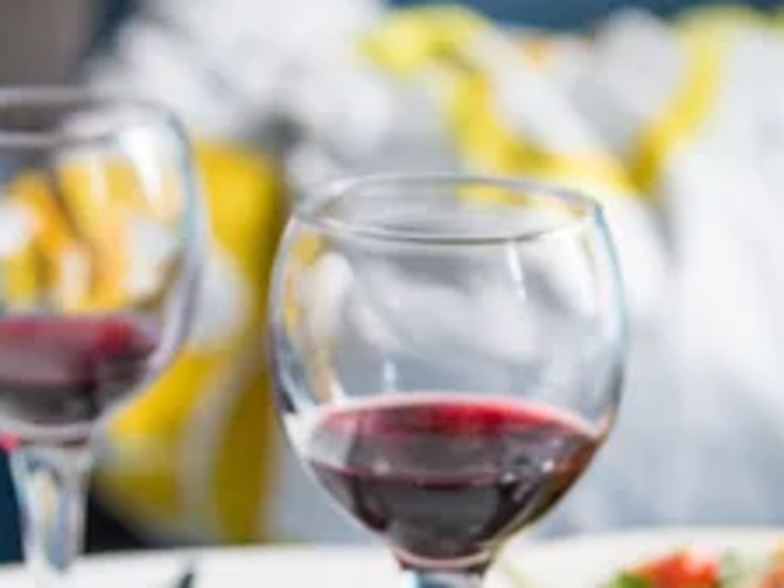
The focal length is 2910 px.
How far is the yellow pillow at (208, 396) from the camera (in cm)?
232.6
